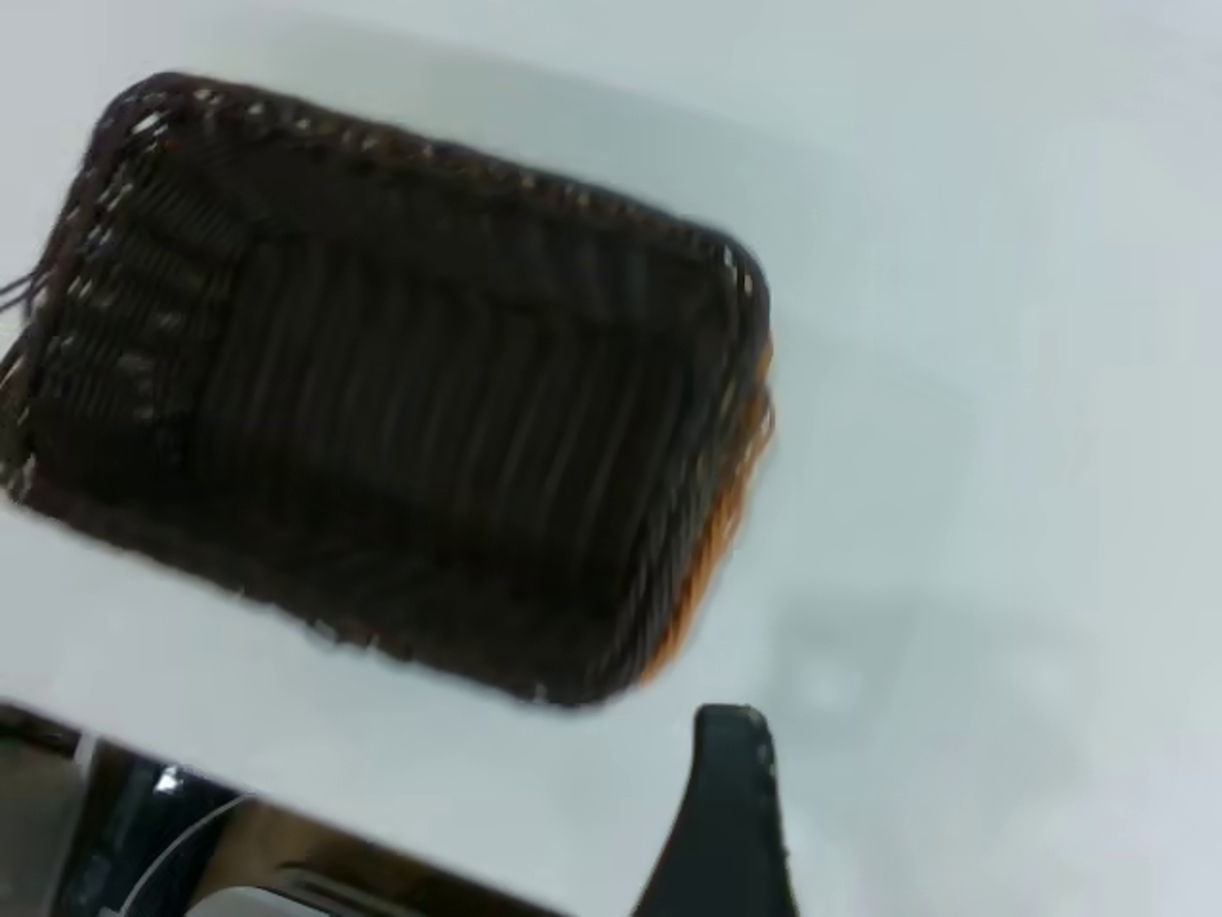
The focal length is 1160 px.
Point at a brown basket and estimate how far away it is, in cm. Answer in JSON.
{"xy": [426, 392], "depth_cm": 58.1}
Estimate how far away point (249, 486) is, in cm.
59.0
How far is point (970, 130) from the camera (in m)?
0.566
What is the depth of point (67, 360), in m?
0.524
